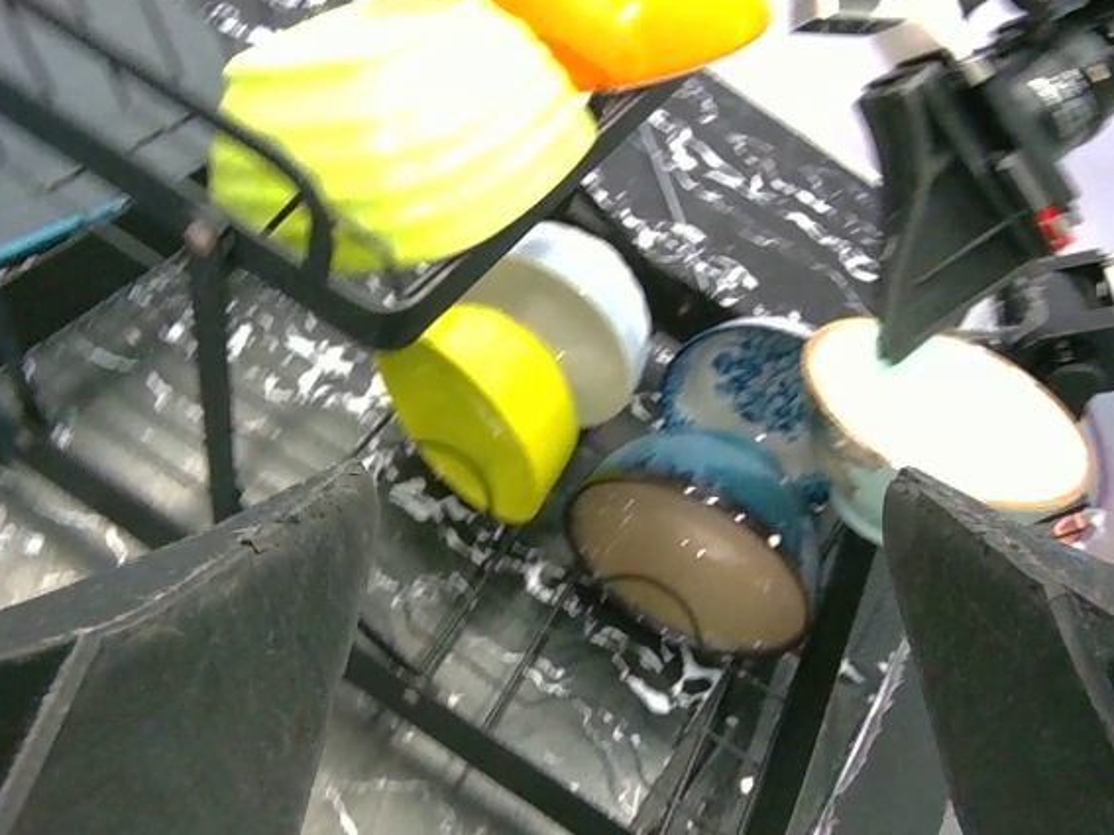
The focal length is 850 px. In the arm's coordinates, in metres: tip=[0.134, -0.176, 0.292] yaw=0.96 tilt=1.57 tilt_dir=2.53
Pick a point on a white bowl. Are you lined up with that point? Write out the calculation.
White bowl: pixel (947, 413)
Spot straight below the gripper: (406, 818)
Offset right in the image: about 0.192 m
Offset up in the image: about 0.146 m
Image right, in the arm's axes = (cos(yaw), sin(yaw)) = (cos(0.96), sin(0.96)) = (0.574, 0.819)
Image up, in the arm's axes = (-sin(yaw), cos(yaw)) = (-0.819, 0.574)
Move = offset right * image right + offset up * image up = 0.192 * (0.574, 0.819) + 0.146 * (-0.819, 0.574) = (-0.009, 0.241) m
Target = tip + move = (0.134, -0.176) + (-0.009, 0.241) = (0.125, 0.065) m
Distance to move = sqrt((-0.009)^2 + 0.241^2) = 0.241 m
Lined up (within 0.02 m)? 0.241 >= 0.02, so no
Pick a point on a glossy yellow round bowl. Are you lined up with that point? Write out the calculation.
Glossy yellow round bowl: pixel (409, 93)
Spot straight below the gripper: (406, 818)
Offset right in the image: about -0.054 m
Offset up in the image: about 0.102 m
Image right, in the arm's axes = (cos(yaw), sin(yaw)) = (cos(0.96), sin(0.96)) = (0.574, 0.819)
Image up, in the arm's axes = (-sin(yaw), cos(yaw)) = (-0.819, 0.574)
Move = offset right * image right + offset up * image up = -0.054 * (0.574, 0.819) + 0.102 * (-0.819, 0.574) = (-0.115, 0.014) m
Target = tip + move = (0.134, -0.176) + (-0.115, 0.014) = (0.019, -0.162) m
Distance to move = sqrt((-0.115)^2 + 0.014^2) = 0.116 m
Lined up (within 0.02 m)? 0.116 >= 0.02, so no
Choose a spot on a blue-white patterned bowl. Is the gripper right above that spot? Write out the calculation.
Blue-white patterned bowl: pixel (733, 388)
Spot straight below the gripper: (406, 818)
Offset right in the image: about 0.149 m
Offset up in the image: about 0.240 m
Image right, in the arm's axes = (cos(yaw), sin(yaw)) = (cos(0.96), sin(0.96)) = (0.574, 0.819)
Image up, in the arm's axes = (-sin(yaw), cos(yaw)) = (-0.819, 0.574)
Move = offset right * image right + offset up * image up = 0.149 * (0.574, 0.819) + 0.240 * (-0.819, 0.574) = (-0.111, 0.260) m
Target = tip + move = (0.134, -0.176) + (-0.111, 0.260) = (0.023, 0.084) m
Distance to move = sqrt((-0.111)^2 + 0.260^2) = 0.283 m
Lined up (within 0.02 m)? 0.283 >= 0.02, so no
